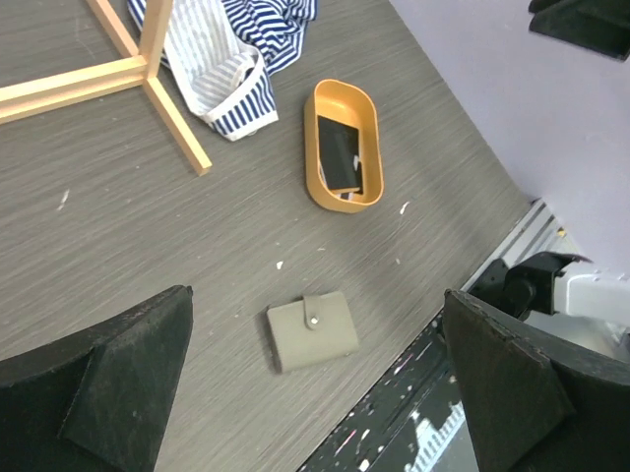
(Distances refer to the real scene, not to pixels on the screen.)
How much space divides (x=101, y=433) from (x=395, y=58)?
781 millimetres

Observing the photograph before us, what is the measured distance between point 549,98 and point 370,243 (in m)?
0.422

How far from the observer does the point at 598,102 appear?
67.0cm

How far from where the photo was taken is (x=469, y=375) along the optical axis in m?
0.120

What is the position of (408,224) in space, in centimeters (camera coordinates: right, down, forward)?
(14.1, -1.7, 64.4)

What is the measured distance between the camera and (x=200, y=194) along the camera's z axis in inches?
19.95

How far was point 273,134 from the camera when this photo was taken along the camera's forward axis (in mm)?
582

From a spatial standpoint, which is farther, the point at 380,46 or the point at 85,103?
the point at 380,46

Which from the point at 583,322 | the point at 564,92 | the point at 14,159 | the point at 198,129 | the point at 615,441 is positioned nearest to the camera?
the point at 615,441

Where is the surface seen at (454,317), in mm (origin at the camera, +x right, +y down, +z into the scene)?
(44, 26, 133)

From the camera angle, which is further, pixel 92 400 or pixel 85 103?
pixel 85 103

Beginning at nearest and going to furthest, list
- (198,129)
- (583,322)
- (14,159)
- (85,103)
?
(14,159), (85,103), (198,129), (583,322)

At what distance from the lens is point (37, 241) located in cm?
41.4

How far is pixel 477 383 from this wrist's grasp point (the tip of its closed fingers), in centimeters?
6.0

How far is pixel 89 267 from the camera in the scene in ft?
1.403

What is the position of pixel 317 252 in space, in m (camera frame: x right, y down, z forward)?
(0.003, 0.021, 0.555)

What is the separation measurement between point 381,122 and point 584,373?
0.657 metres

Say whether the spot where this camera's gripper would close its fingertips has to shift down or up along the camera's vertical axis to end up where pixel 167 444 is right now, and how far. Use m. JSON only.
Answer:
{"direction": "down", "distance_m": 0.183}

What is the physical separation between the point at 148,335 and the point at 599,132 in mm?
803

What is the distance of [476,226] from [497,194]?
100mm

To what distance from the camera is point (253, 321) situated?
488 millimetres

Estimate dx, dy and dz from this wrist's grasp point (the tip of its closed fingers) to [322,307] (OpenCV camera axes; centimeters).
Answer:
(0.8, 6.7, 36.0)

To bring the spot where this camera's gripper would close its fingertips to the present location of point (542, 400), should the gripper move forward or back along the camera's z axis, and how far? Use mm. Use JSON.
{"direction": "back", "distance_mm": 70}

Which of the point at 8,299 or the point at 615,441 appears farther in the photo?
the point at 8,299

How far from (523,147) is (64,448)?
86.4cm

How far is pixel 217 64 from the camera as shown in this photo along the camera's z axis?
517 millimetres

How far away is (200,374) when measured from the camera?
0.444m
